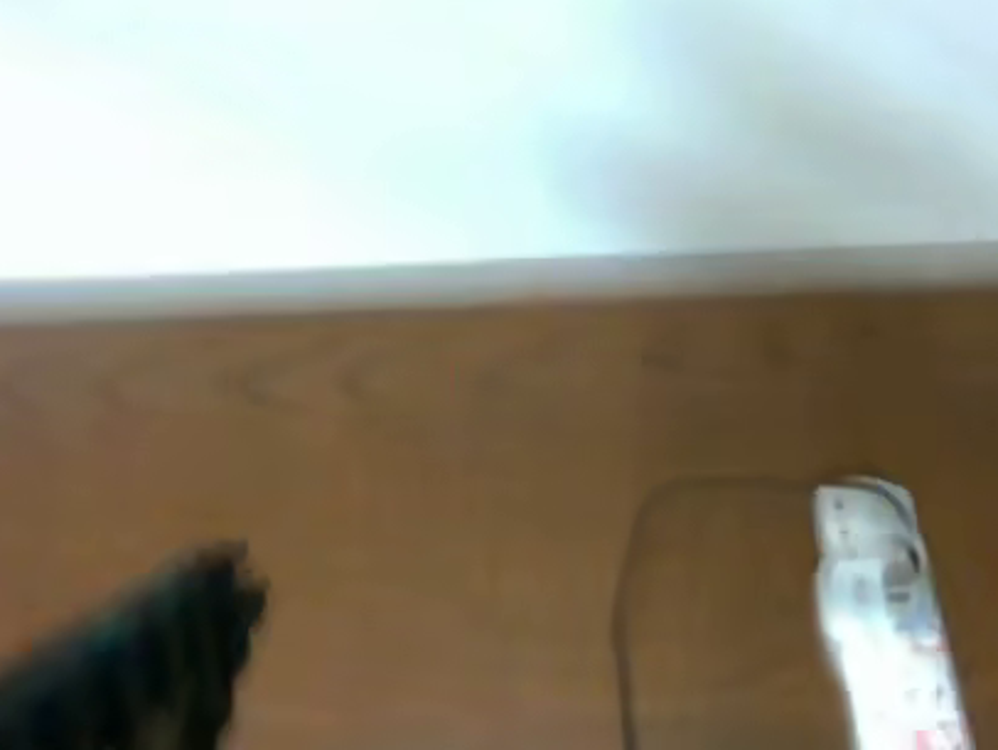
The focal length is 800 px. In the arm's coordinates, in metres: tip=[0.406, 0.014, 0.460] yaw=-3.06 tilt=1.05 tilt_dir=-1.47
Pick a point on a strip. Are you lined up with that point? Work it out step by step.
Strip: pixel (881, 601)
Where the gripper would land if it went straight down: below the image
Offset right in the image: about 0.143 m
Offset up in the image: about 0.107 m
Image right, in the arm's axes = (cos(yaw), sin(yaw)) = (cos(-3.06), sin(-3.06)) = (-0.997, -0.082)
Image up, in the arm's axes = (-sin(yaw), cos(yaw)) = (0.082, -0.997)
Move = offset right * image right + offset up * image up = 0.143 * (-0.997, -0.082) + 0.107 * (0.082, -0.997) = (-0.134, -0.118) m
Goal = tip + move = (0.406, 0.014) + (-0.134, -0.118) = (0.272, -0.104) m
Distance to move = sqrt((-0.134)^2 + (-0.118)^2) = 0.179 m
Lined up (within 0.02 m)? 0.179 >= 0.02, so no
